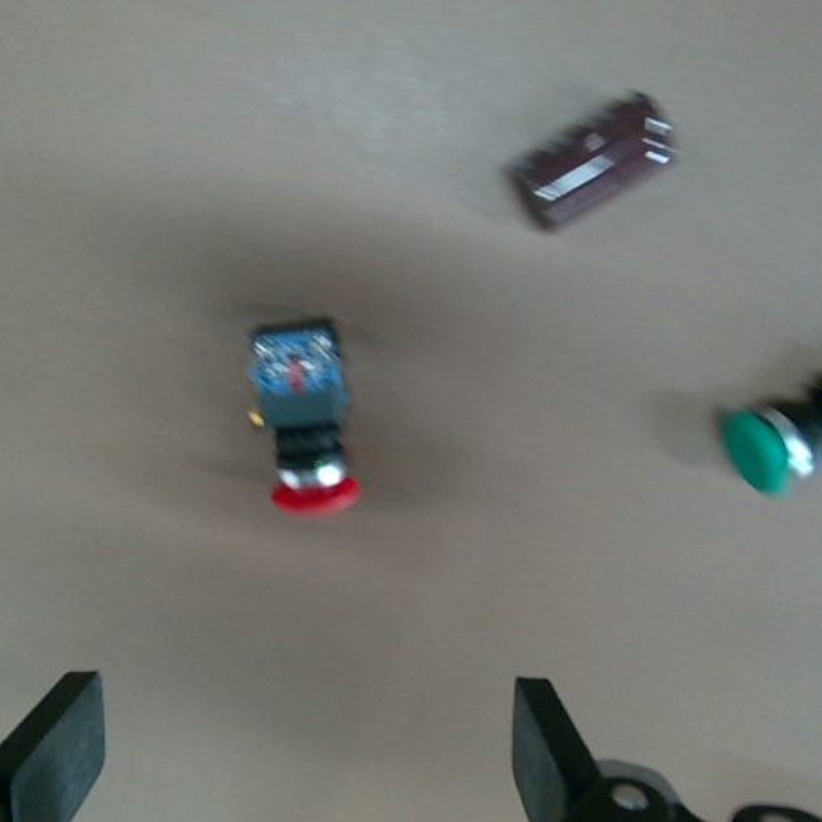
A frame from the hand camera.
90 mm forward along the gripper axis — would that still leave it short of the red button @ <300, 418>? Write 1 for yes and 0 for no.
1
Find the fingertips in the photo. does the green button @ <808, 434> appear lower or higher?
Higher.
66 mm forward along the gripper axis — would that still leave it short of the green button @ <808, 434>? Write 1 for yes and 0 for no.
1
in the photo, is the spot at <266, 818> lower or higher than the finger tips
Lower.
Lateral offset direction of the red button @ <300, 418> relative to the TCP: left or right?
Left.
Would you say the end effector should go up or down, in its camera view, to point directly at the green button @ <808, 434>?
Up.
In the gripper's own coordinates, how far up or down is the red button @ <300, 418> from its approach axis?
53 mm up.
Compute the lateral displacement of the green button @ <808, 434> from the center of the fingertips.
195 mm to the right.
